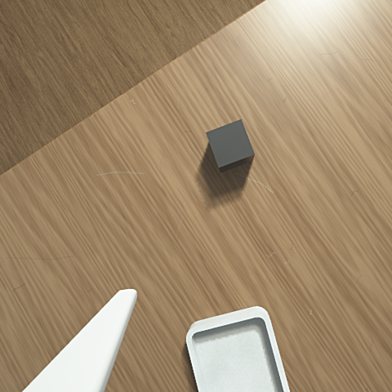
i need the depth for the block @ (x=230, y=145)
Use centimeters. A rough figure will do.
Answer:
22
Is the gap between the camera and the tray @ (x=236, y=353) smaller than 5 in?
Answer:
no
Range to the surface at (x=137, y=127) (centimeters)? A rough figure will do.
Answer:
25
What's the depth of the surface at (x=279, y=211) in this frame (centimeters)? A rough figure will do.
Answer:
23
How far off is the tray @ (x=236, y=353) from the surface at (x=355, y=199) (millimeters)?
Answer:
132
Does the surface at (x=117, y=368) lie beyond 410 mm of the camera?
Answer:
no
